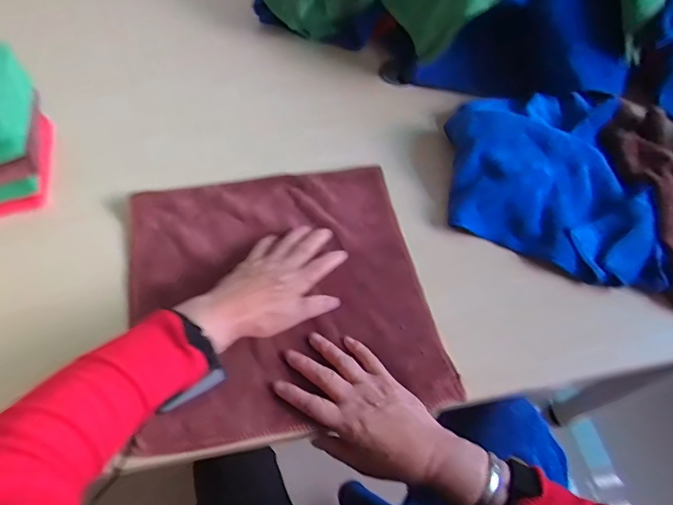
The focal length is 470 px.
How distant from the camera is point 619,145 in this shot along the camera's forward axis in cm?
67.1

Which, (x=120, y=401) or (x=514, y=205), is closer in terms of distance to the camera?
(x=120, y=401)

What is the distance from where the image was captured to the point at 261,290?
0.458 metres

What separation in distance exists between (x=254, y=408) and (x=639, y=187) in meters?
0.541

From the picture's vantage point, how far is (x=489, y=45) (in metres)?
0.754

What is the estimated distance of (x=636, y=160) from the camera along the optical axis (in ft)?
2.251

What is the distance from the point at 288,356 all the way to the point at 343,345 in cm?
5.9

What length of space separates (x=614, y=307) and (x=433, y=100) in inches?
14.52

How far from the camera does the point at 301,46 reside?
31.43 inches

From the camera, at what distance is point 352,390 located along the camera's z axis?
454mm

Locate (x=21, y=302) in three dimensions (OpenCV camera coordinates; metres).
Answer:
(-0.433, 0.069, 0.605)

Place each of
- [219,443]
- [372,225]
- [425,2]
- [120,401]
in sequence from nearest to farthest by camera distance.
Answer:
[120,401], [219,443], [372,225], [425,2]

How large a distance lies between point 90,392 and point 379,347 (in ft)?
0.919

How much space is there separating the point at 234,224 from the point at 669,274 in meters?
0.522

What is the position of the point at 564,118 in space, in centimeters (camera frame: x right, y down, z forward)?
(31.1, -18.4, 67.5)

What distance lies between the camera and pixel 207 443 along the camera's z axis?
428 millimetres

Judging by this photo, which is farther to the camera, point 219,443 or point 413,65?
point 413,65

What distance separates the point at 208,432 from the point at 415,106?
1.775 feet

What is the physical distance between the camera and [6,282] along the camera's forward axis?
0.592 metres

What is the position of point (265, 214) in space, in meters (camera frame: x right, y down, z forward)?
(-0.088, -0.047, 0.570)

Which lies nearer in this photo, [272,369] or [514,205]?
[272,369]

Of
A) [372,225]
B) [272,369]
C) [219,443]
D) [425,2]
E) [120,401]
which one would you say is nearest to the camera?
[120,401]

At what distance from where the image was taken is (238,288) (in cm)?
45.1
